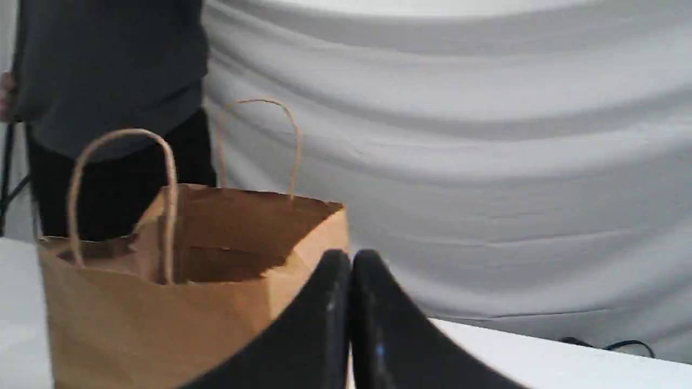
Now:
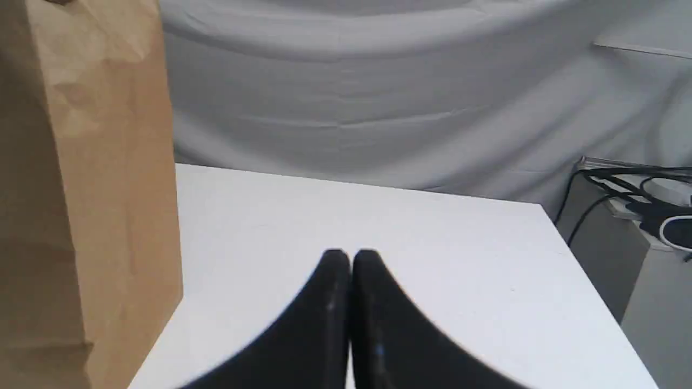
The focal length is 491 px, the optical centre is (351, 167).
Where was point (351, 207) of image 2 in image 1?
[507, 365]
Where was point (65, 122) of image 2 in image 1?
hidden
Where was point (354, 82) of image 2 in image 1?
[503, 203]
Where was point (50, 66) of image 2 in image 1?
hidden
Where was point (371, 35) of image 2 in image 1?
[520, 160]
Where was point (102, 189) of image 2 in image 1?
out of view
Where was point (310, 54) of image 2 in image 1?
[458, 178]
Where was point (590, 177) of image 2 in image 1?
out of view
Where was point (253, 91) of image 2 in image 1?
[403, 211]
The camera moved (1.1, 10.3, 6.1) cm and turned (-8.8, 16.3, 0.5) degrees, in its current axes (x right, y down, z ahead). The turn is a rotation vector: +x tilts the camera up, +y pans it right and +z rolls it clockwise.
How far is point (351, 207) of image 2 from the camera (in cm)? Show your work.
Match in image 1: (507, 365)
Lens distortion: small
Without the rotation = (507, 365) rotated by (8.8, -16.3, -0.5) degrees = (360, 274)
Shift in y = 274 − 207 = 67 px
Pixels from centre = 274 − 167 = 107 px
Depth = (focal length × move down − pixels from centre × move ahead) / shift = (491 × 10.3 − 107 × 6.1) / 67 = (5057.3 − 652.7) / 67 = 4404.6 / 67 = 65.7 cm
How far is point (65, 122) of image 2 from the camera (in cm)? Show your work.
Match in image 1: hidden, so can't triangulate
Estimated depth ≈ 25.2 cm
